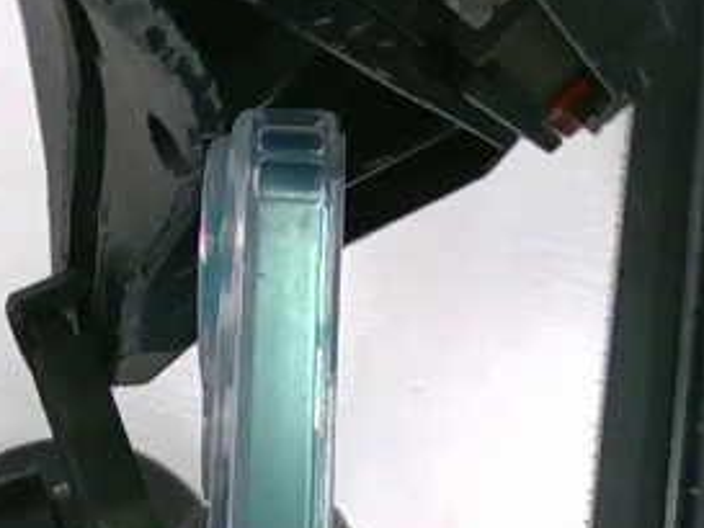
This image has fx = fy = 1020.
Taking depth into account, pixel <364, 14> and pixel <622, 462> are 12 inches apart.
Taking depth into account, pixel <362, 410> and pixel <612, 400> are 4 inches apart.
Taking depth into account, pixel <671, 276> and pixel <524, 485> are 4 inches apart.
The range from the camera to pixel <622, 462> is 15 inches.
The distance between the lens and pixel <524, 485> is 14 inches.
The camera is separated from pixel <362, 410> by 14 inches.
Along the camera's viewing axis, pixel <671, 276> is 16 inches out.
